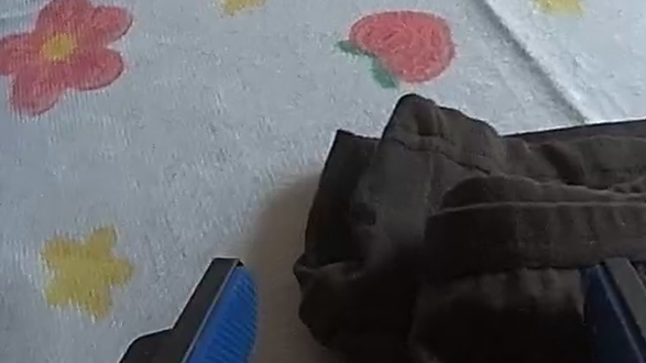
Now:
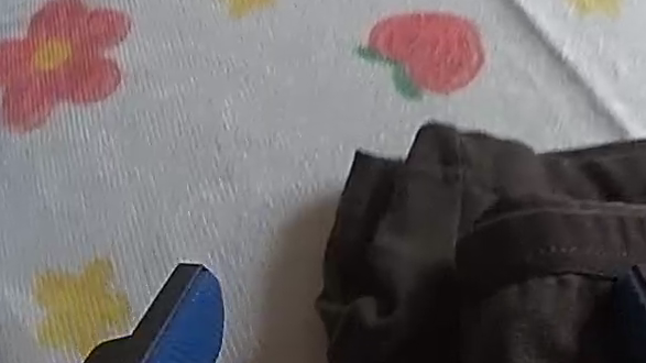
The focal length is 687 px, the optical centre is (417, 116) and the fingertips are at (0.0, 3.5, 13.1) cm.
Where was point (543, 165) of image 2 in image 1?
[505, 146]
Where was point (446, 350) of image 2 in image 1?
[411, 300]
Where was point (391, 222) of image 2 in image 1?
[365, 189]
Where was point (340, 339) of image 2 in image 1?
[311, 294]
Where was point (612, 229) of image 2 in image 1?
[578, 219]
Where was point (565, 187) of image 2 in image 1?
[525, 167]
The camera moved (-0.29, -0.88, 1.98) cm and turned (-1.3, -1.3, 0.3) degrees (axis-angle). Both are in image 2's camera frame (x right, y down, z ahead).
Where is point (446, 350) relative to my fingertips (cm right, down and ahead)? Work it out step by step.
Match in image 1: (411, 300)
Lens distortion: small
Without the rotation = (411, 300) rotated by (1.3, 1.3, -0.3) degrees = (427, 283)
Parallax in y = 283 − 350 = -67 px
Pixels from centre = 283 − 116 = 167 px
Depth = (focal length × move down − pixels from centre × move ahead) / parallax = (687 × (-0.88) − 167 × 1.98) / (-67) = (-604.56 − 330.66) / (-67) = -935.22 / (-67) = 14.0 cm
Right of the camera ≈ 0.6 cm
Down from the camera ≈ 5.0 cm
Offset = (right, down, depth) − fingertips = (0.6, 5.0, 14.0) − (0.0, 3.5, 13.1) = (0.6, 1.5, 0.9) cm
Between the fingers? maybe
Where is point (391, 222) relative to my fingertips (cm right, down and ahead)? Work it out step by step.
Match in image 1: (365, 189)
Lens distortion: small
Without the rotation = (365, 189) rotated by (1.3, 1.3, -0.3) degrees = (381, 173)
Parallax in y = 173 − 222 = -49 px
Pixels from centre = 173 − 116 = 57 px
Depth = (focal length × move down − pixels from centre × move ahead) / parallax = (687 × (-0.88) − 57 × 1.98) / (-49) = (-604.56 − 112.86) / (-49) = -717.42 / (-49) = 14.6 cm
Right of the camera = (x − centre x) × depth / focal length = (391 − 417) × 14.6 / 687 = -0.6 cm
Down from the camera = (y − centre y) × depth / focal length = (222 − 116) × 14.6 / 687 = 2.3 cm
Offset = (right, down, depth) − fingertips = (-0.6, 2.3, 14.6) − (0.0, 3.5, 13.1) = (-0.6, -1.2, 1.5) cm
Between the fingers? no
